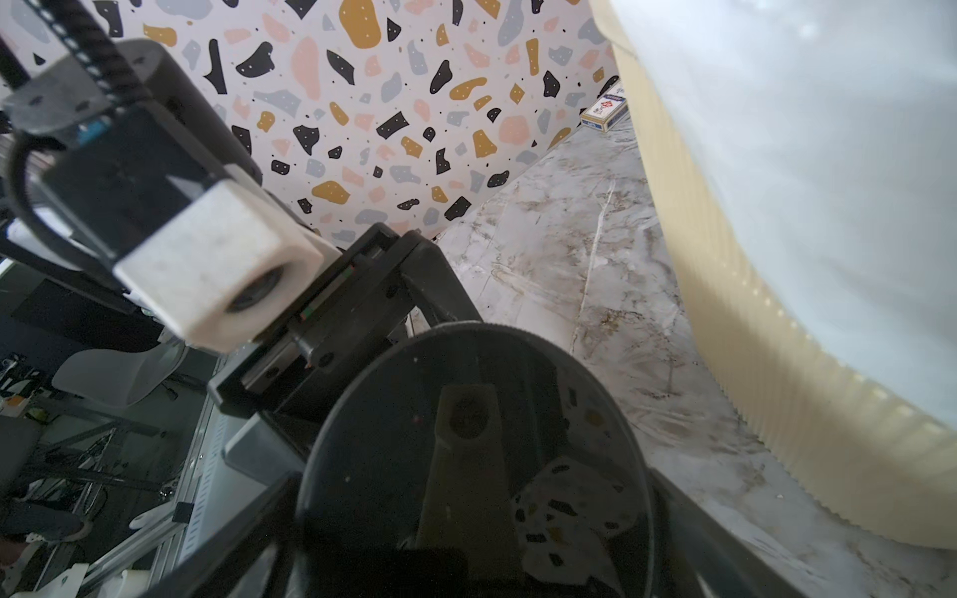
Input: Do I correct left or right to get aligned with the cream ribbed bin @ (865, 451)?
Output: right
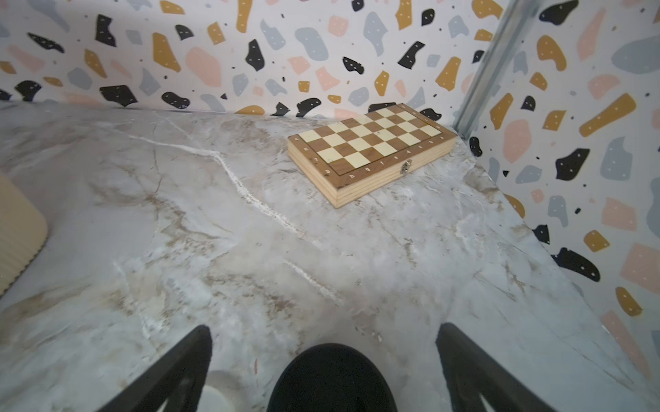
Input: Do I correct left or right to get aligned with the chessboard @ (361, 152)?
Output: right
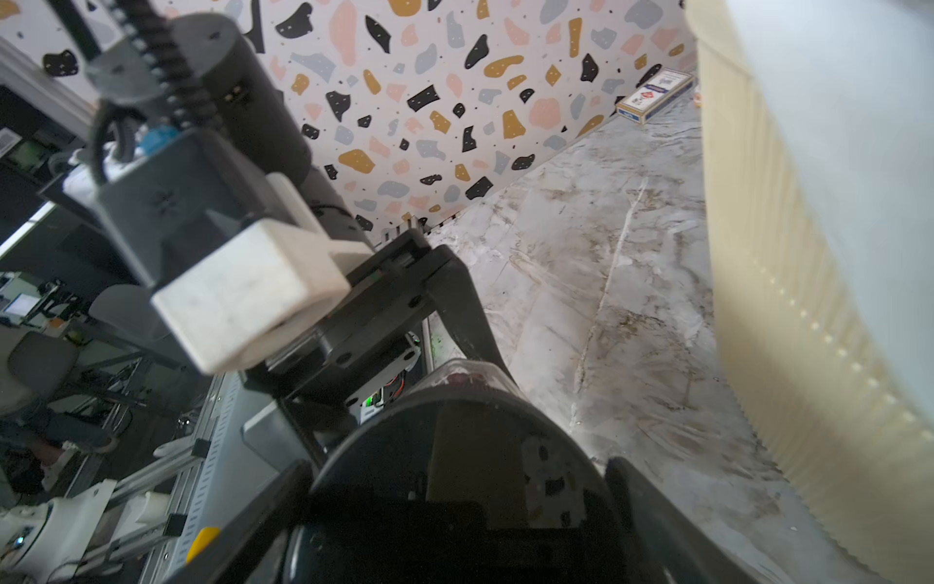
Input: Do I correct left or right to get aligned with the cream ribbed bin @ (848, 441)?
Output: right
